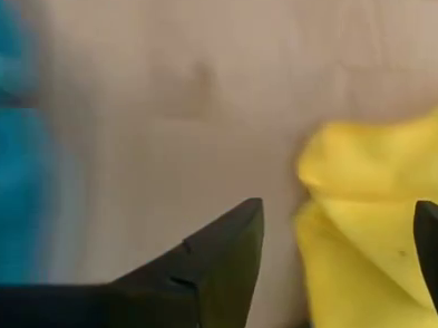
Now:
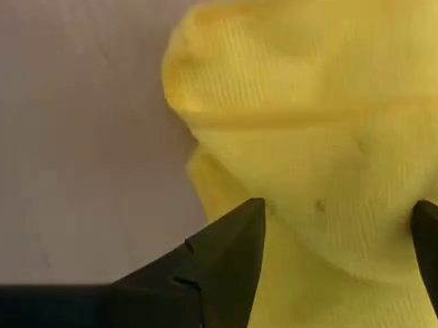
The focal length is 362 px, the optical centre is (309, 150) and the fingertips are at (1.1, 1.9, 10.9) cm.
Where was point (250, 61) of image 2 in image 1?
[354, 160]
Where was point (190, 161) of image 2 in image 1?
[300, 215]
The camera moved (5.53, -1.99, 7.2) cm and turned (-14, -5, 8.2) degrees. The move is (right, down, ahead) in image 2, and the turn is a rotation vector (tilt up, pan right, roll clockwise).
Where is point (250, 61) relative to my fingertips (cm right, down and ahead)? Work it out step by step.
Same point in image 1: (354, 160)
Lens distortion: small
Corrected for the turn = (354, 160) rotated by (14, 5, -8.2) degrees = (383, 61)
Parallax in x = 383 - 250 = 133 px
Pixels from centre = 383 - 309 = 74 px
Depth = (focal length * move right - pixels from centre * move ahead) / parallax = (362 * 5.53 - 74 * 7.2) / 133 = (2001.86 - 532.8) / 133 = 1469.06 / 133 = 11.0 cm
Right of the camera = (x - centre x) * depth / focal length = (250 - 309) * 11.0 / 362 = -1.8 cm
Down from the camera = (y - centre y) * depth / focal length = (61 - 150) * 11.0 / 362 = -2.7 cm
Offset = (right, down, depth) - fingertips = (-1.8, -2.7, 11.0) - (1.1, 1.9, 10.9) = (-2.9, -4.6, 0.1) cm
If I closed now, would that point be between the fingertips? no
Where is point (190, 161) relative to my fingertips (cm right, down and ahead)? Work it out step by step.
Same point in image 1: (300, 215)
Lens distortion: small
Corrected for the turn = (300, 215) rotated by (14, 5, -8.2) degrees = (335, 124)
Parallax in x = 335 - 190 = 145 px
Pixels from centre = 335 - 309 = 26 px
Depth = (focal length * move right - pixels from centre * move ahead) / parallax = (362 * 5.53 - 26 * 7.2) / 145 = (2001.86 - 187.2) / 145 = 1814.66 / 145 = 12.5 cm
Right of the camera = (x - centre x) * depth / focal length = (190 - 309) * 12.5 / 362 = -4.1 cm
Down from the camera = (y - centre y) * depth / focal length = (161 - 150) * 12.5 / 362 = 0.4 cm
Offset = (right, down, depth) - fingertips = (-4.1, 0.4, 12.5) - (1.1, 1.9, 10.9) = (-5.2, -1.5, 1.6) cm
If I closed now, would that point be between the fingertips? no
